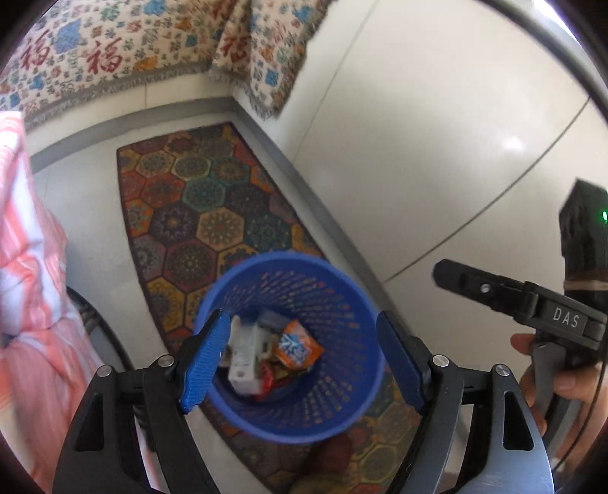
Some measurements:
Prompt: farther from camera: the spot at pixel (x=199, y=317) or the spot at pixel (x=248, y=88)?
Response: Of the two, the spot at pixel (x=199, y=317) and the spot at pixel (x=248, y=88), the farther is the spot at pixel (x=248, y=88).

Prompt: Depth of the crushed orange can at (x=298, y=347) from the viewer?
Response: The distance from the camera to the crushed orange can at (x=298, y=347) is 40.1 cm.

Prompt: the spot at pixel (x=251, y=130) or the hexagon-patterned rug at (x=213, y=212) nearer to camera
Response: Comparing how far the spot at pixel (x=251, y=130) and the hexagon-patterned rug at (x=213, y=212) are from the camera, the nearer is the hexagon-patterned rug at (x=213, y=212).

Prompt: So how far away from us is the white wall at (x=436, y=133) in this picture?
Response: Seen from the camera, the white wall at (x=436, y=133) lies at a depth of 31.6 cm.

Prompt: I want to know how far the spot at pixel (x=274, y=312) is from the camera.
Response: Measured from the camera, the spot at pixel (x=274, y=312) is 46.7 cm away.

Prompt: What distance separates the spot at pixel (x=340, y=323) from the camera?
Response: Along the camera's viewing axis, the spot at pixel (x=340, y=323) is 37.9 cm out.

